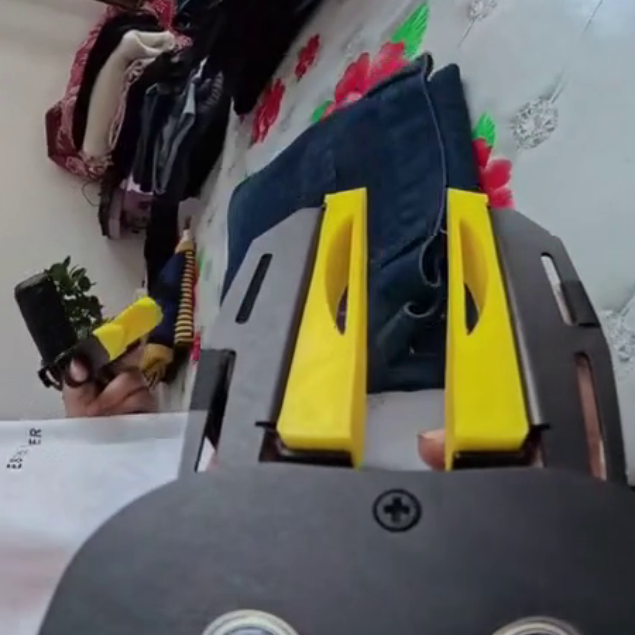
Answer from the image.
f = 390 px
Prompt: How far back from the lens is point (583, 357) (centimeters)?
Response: 6.9 cm

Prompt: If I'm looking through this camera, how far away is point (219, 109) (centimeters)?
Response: 93.1 cm

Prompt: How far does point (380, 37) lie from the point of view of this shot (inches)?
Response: 14.4 in

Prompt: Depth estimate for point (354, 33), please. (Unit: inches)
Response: 16.6 in

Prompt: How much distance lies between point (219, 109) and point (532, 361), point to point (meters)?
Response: 1.066 m

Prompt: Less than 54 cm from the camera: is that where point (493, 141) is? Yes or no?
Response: Yes

